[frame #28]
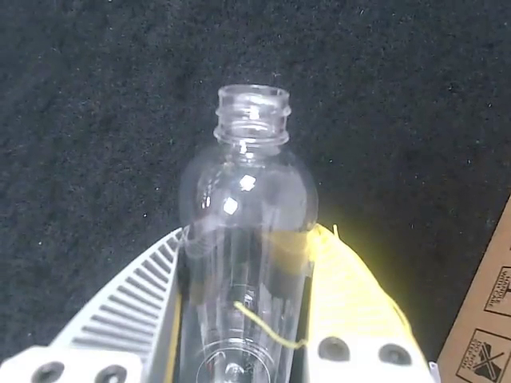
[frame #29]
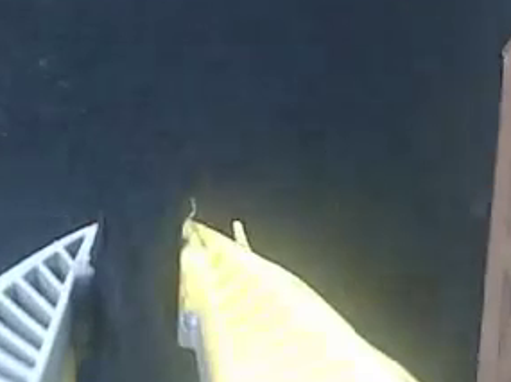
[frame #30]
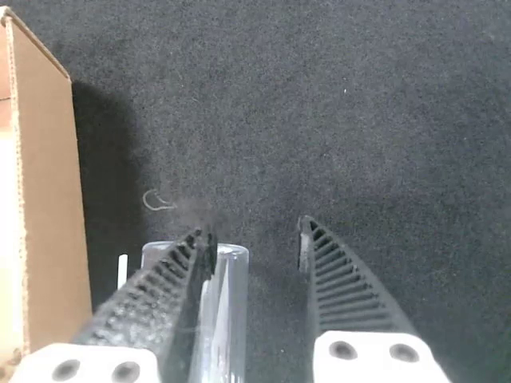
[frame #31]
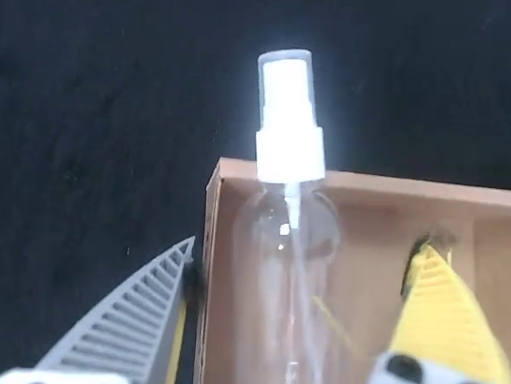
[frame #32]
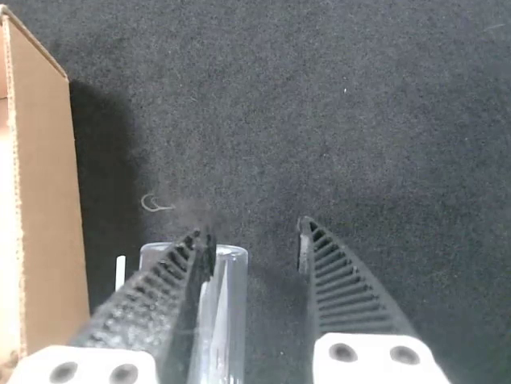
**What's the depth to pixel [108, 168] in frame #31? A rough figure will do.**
Pixel [108, 168] in frame #31 sits about 180 millimetres away.

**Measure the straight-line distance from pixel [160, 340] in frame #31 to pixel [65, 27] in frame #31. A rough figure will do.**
That's roughly 159 millimetres.

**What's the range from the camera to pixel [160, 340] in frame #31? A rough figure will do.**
90 millimetres from the camera.

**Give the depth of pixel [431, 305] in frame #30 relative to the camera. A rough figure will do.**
154 millimetres.

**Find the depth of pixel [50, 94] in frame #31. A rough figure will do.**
Somewhere near 178 millimetres.

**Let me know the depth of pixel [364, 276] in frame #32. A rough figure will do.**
111 millimetres, roughly.

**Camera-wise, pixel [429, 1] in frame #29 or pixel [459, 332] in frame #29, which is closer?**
Pixel [459, 332] in frame #29 is nearer the lens.

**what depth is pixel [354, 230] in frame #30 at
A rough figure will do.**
That's 163 millimetres.

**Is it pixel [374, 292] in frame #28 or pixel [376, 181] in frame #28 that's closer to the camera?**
Pixel [374, 292] in frame #28 is closest.

